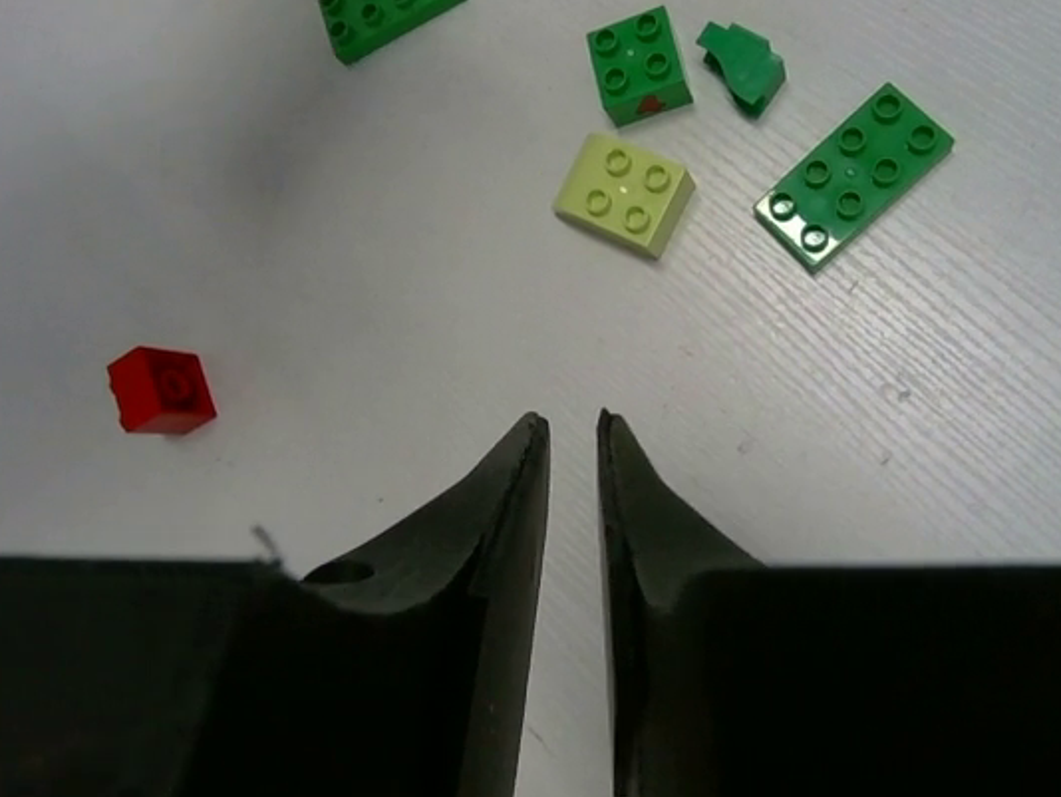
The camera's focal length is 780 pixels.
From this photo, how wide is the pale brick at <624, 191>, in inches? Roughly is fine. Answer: 2 in
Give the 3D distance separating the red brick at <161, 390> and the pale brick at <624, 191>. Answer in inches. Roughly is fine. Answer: 8 in
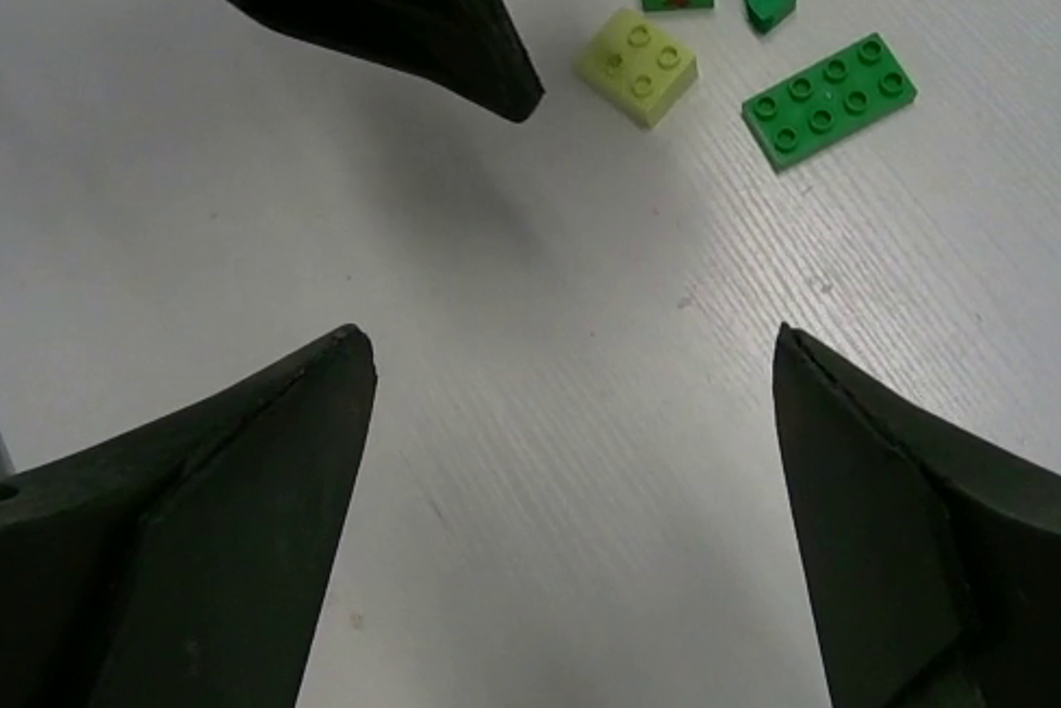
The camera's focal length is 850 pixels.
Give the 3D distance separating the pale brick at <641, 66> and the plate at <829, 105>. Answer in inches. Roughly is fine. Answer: 3 in
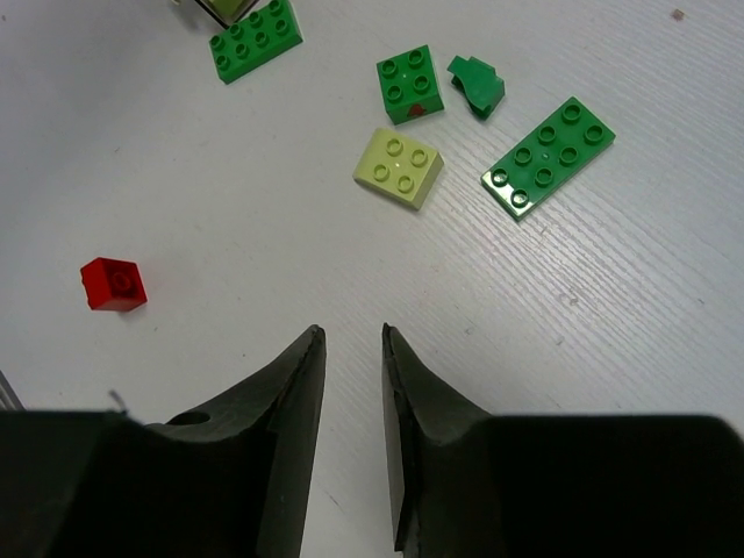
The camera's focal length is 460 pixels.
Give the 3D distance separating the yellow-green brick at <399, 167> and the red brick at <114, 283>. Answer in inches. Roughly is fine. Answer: 8 in
